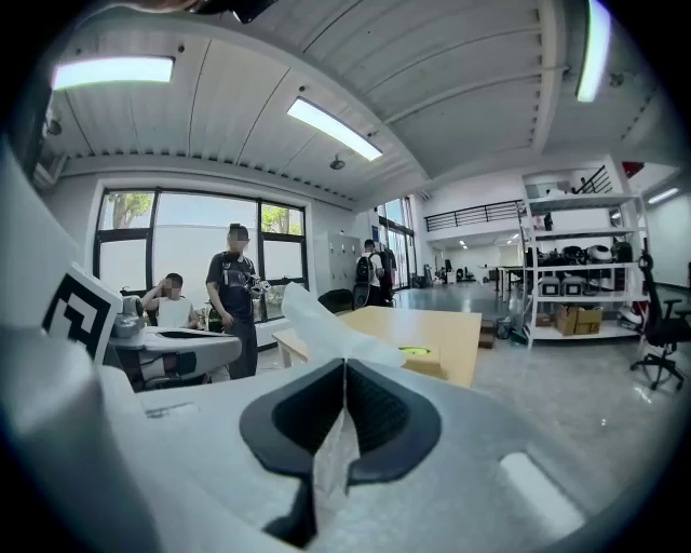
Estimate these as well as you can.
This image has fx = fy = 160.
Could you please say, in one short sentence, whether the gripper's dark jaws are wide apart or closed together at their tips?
The jaws are closed together at their tips.
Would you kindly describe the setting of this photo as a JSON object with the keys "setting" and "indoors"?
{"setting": "large workshop or lab", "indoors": true}
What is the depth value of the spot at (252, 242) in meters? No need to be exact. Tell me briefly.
Close to 2.3m.
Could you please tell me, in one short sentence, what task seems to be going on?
The gripper seems to be handling a thin, white, tissue-like item by a table.
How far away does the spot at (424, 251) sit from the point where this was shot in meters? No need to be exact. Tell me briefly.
Roughly 4.7m from the viewpoint.
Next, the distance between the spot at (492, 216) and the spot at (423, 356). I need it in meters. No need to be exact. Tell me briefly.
4.9m or so.
